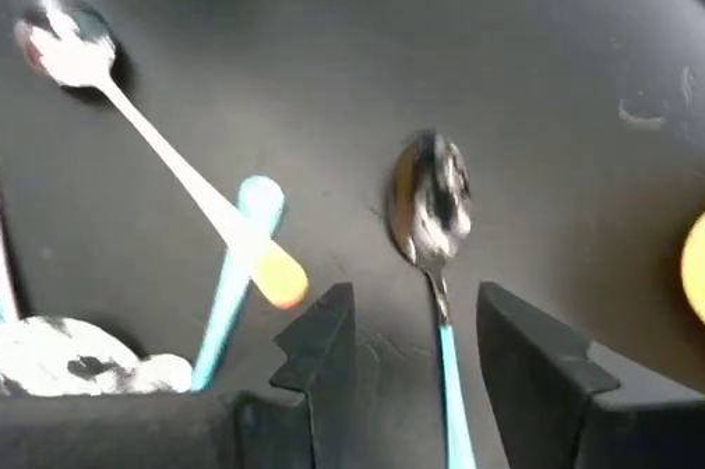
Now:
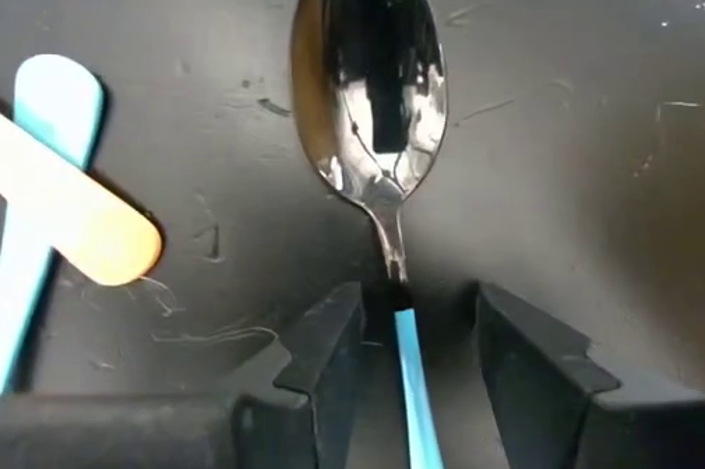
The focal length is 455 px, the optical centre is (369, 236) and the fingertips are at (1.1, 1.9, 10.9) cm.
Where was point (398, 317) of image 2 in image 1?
[442, 335]
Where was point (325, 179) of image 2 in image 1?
[404, 253]
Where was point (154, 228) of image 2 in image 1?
[303, 272]
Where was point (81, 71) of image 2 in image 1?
[275, 186]
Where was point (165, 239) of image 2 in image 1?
[309, 280]
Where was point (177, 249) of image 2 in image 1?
[316, 287]
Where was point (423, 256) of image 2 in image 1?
[458, 302]
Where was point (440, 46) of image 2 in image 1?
[468, 186]
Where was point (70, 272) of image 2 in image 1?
[256, 296]
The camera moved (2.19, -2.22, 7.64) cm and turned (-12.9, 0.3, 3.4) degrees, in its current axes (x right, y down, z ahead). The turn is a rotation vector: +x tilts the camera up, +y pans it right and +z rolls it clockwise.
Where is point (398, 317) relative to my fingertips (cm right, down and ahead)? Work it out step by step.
Same point in image 1: (442, 335)
Lens distortion: small
With the camera's turn undone = (442, 335) rotated by (12.9, -0.3, -3.4) degrees = (441, 227)
Disparity in y = 227 - 317 = -90 px
Pixels from centre = 227 - 236 = -9 px
Depth = (focal length × move down - pixels from centre × move ahead) / disparity = (455 × (-2.22) - (-9) × 7.64) / (-90) = (-1010.1 - (-68.76)) / (-90) = -941.34 / (-90) = 10.5 cm
Right of the camera = (x - centre x) × depth / focal length = (398 - 369) × 10.5 / 455 = 0.7 cm
Down from the camera = (y - centre y) × depth / focal length = (317 - 236) × 10.5 / 455 = 1.9 cm
Offset = (right, down, depth) - fingertips = (0.7, 1.9, 10.5) - (1.1, 1.9, 10.9) = (-0.4, 0.0, -0.4) cm
Would the fingertips close on that exact spot? yes
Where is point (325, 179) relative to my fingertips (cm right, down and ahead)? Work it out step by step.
Same point in image 1: (404, 253)
Lens distortion: small
With the camera's turn undone = (404, 253) rotated by (12.9, -0.3, -3.4) degrees = (400, 148)
Disparity in x = 400 - 325 = 75 px
Pixels from centre = 400 - 369 = 31 px
Depth = (focal length × move right - pixels from centre × move ahead) / disparity = (455 × 2.19 - 31 × 7.64) / 75 = (996.45 - 236.84) / 75 = 759.61 / 75 = 10.1 cm
Right of the camera = (x - centre x) × depth / focal length = (325 - 369) × 10.1 / 455 = -1.0 cm
Down from the camera = (y - centre y) × depth / focal length = (179 - 236) × 10.1 / 455 = -1.3 cm
Offset = (right, down, depth) - fingertips = (-1.0, -1.3, 10.1) - (1.1, 1.9, 10.9) = (-2.1, -3.2, -0.8) cm
Would the fingertips close on that exact spot? no
